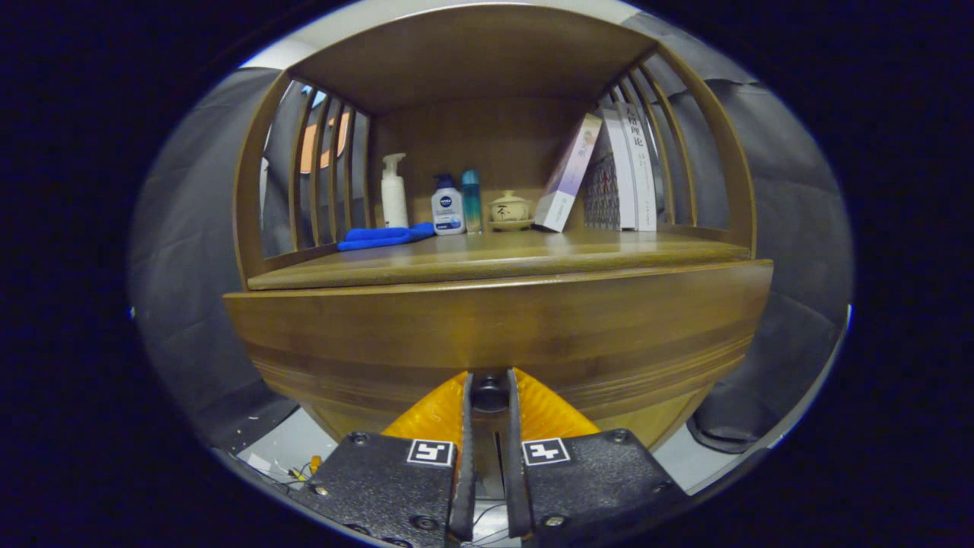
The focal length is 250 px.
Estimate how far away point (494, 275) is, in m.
0.150
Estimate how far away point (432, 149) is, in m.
0.452
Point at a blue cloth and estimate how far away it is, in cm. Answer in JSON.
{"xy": [363, 238], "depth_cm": 35.6}
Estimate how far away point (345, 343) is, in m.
0.157
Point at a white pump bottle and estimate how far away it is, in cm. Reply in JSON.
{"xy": [393, 187], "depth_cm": 40.8}
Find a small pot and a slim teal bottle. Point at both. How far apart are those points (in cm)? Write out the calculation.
Small pot: pixel (508, 208), depth ≈ 40.9 cm
Slim teal bottle: pixel (468, 180), depth ≈ 43.2 cm
Difference in the image plane ≈ 10.6 cm
Depth difference = 43.2 - 40.9 = 2.3 cm
Distance = √(difference in the image plane² + depth difference²) = √(10.6² + 2.3²) = 10.8 cm
